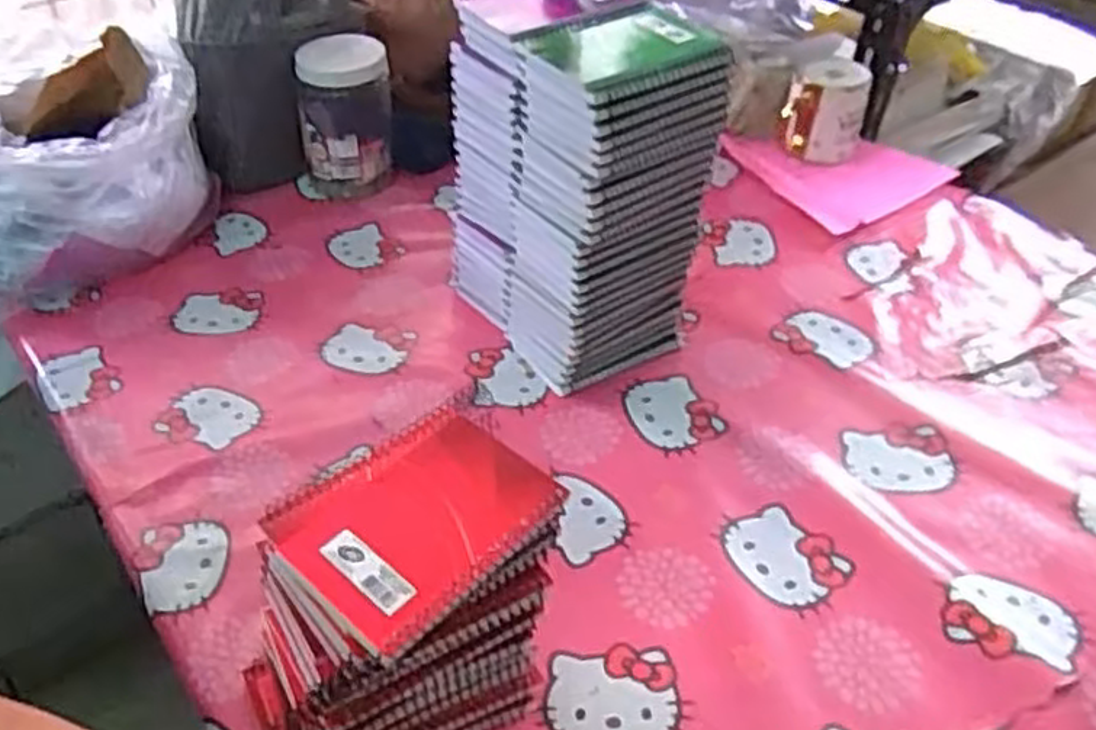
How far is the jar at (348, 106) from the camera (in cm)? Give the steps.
Opposite edges: (338, 33), (354, 197)
Actual size ≈ 18.4 cm
Size in the image = √((354 - 338)² + (197 - 33)²) = 165 px
Focal length ≈ 970 px
Distance = focal length · actual size / size in the image = 970 · 18.4 / 165 = 108.2 cm
